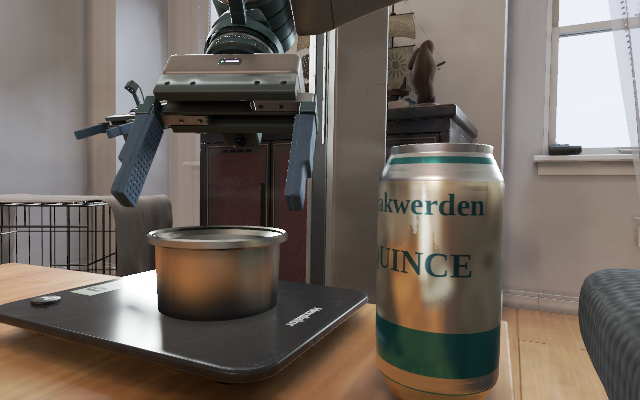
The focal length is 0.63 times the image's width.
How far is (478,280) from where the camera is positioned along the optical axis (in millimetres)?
179

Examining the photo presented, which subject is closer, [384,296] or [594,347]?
[384,296]

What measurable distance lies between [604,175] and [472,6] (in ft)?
2.997

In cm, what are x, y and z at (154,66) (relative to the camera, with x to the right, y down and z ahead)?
(-106.2, -85.7, 263.2)

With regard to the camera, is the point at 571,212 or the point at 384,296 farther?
the point at 571,212

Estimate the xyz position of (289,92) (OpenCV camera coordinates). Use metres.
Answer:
(-0.023, -0.080, 0.306)

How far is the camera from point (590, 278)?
43.2cm

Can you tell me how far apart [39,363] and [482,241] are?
0.808 ft

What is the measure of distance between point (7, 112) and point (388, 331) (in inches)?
100.76

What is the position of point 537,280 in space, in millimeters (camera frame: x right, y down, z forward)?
(993, 367, 1872)

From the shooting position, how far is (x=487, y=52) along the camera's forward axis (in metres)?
1.535

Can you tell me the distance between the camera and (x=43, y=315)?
0.259 meters

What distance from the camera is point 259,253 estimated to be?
0.264 meters

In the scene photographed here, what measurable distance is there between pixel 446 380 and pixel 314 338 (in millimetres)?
78

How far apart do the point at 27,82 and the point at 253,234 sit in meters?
2.473

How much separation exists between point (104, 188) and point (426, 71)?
2.039 meters

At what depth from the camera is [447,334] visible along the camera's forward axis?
17.9 cm

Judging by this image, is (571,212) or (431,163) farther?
(571,212)

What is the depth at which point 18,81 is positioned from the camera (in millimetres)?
2141

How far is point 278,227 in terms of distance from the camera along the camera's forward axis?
1.331 m

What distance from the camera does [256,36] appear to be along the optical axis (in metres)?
0.342

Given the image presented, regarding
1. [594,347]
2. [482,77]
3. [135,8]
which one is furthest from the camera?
[135,8]

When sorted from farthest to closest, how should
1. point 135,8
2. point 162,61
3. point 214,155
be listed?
1. point 162,61
2. point 135,8
3. point 214,155
